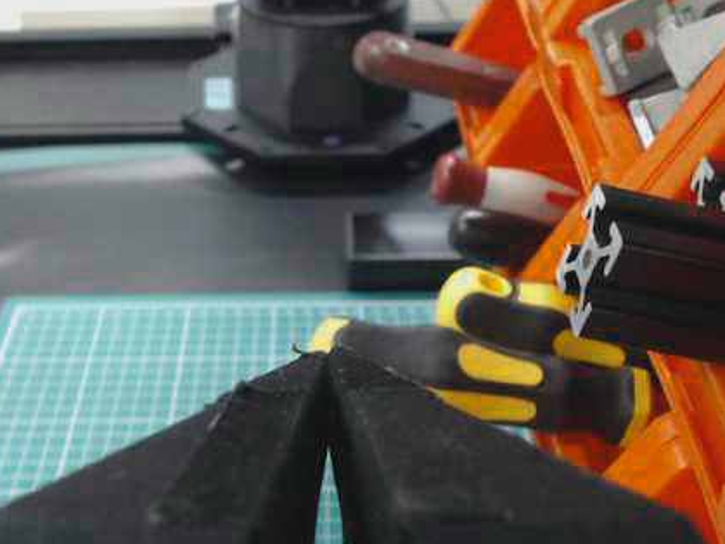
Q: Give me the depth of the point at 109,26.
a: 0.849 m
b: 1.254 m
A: a
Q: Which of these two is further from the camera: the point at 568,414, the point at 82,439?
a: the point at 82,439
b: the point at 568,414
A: a
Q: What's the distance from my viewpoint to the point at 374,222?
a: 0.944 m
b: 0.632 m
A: b
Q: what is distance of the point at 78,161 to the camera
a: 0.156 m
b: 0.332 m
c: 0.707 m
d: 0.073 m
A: c
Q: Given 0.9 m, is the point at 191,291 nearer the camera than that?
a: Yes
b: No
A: a
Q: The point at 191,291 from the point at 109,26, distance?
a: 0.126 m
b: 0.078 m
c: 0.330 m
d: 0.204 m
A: c
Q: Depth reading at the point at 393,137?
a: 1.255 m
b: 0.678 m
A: b
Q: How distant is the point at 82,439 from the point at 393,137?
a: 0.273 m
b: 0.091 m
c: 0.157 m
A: a
